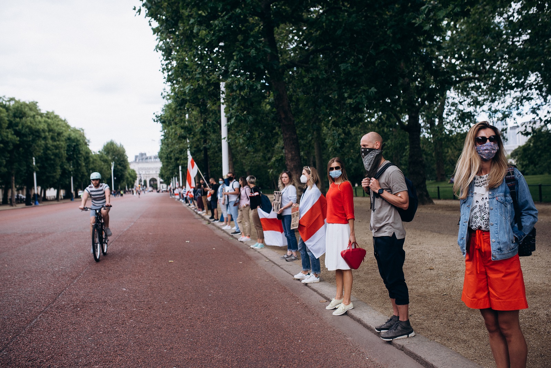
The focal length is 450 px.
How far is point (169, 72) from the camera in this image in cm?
1695

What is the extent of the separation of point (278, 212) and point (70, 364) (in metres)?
5.32

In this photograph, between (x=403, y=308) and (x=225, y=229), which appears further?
(x=225, y=229)

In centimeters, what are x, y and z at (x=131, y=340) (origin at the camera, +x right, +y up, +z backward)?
(-142, -153, -436)

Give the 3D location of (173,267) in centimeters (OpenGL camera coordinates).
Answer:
(-192, -156, -833)

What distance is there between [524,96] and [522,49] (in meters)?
2.42

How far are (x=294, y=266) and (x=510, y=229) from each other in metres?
5.45

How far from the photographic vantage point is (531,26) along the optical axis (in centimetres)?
1650

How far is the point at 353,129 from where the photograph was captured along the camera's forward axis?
109 feet

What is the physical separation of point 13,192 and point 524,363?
5358 centimetres

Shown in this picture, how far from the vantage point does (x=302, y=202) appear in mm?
6574

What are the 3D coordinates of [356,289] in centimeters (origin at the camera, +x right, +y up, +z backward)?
(112, -147, -619)

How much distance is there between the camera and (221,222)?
1881 cm

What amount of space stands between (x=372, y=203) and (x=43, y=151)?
2276 inches

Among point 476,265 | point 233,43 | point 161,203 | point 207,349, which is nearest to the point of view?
point 476,265

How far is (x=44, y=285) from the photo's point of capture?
6.77 metres

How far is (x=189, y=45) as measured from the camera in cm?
1347

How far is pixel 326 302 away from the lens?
18.7 feet

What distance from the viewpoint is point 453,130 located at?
2341cm

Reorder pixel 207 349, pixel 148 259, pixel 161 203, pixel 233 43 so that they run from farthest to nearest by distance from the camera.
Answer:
pixel 161 203
pixel 233 43
pixel 148 259
pixel 207 349

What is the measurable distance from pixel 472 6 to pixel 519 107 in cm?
1051

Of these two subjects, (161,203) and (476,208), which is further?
(161,203)

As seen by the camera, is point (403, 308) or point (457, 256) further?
point (457, 256)
